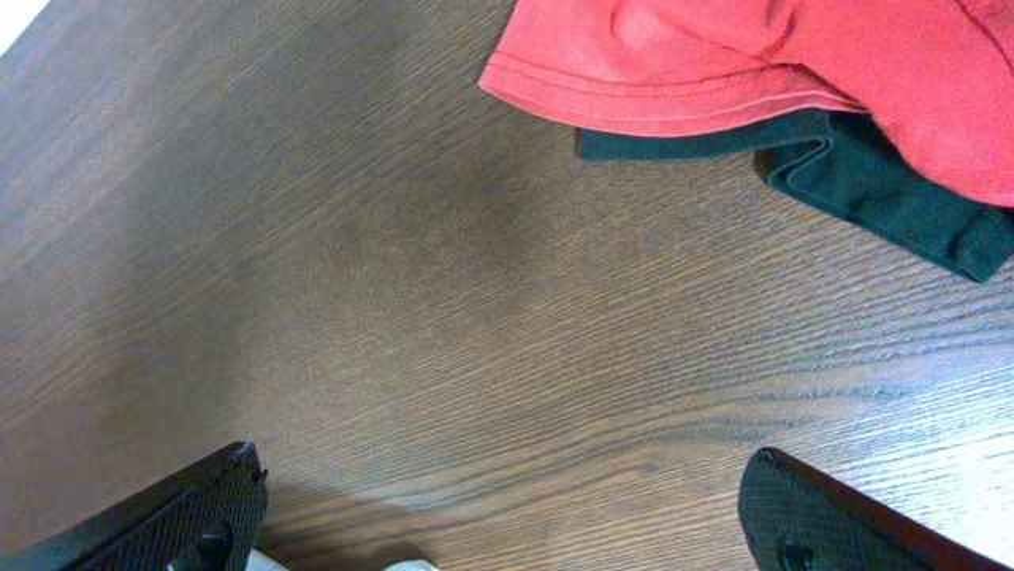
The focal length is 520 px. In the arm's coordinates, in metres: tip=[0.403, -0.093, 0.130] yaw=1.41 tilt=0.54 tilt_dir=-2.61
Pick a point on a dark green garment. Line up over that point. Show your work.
Dark green garment: at (835, 165)
Where the gripper would land: (617, 358)
Offset right in the image: about 0.079 m
Offset up in the image: about 0.078 m
Image right, in the arm's axes = (cos(yaw), sin(yaw)) = (cos(1.41), sin(1.41)) = (0.160, 0.987)
Image up, in the arm's axes = (-sin(yaw), cos(yaw)) = (-0.987, 0.160)
Move = offset right * image right + offset up * image up = 0.079 * (0.160, 0.987) + 0.078 * (-0.987, 0.160) = (-0.064, 0.090) m
Goal = tip + move = (0.403, -0.093) + (-0.064, 0.090) = (0.339, -0.003) m
Length of the move = sqrt((-0.064)^2 + 0.090^2) = 0.110 m
Lined up before the move (within 0.02 m)? 0.110 >= 0.02, so no
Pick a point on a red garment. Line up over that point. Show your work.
Red garment: at (656, 68)
Where the gripper would land: (617, 358)
Offset right in the image: about 0.015 m
Offset up in the image: about 0.121 m
Image right, in the arm's axes = (cos(yaw), sin(yaw)) = (cos(1.41), sin(1.41)) = (0.160, 0.987)
Image up, in the arm's axes = (-sin(yaw), cos(yaw)) = (-0.987, 0.160)
Move = offset right * image right + offset up * image up = 0.015 * (0.160, 0.987) + 0.121 * (-0.987, 0.160) = (-0.117, 0.034) m
Goal = tip + move = (0.403, -0.093) + (-0.117, 0.034) = (0.286, -0.059) m
Length of the move = sqrt((-0.117)^2 + 0.034^2) = 0.122 m
Lined up before the move (within 0.02 m)? 0.122 >= 0.02, so no
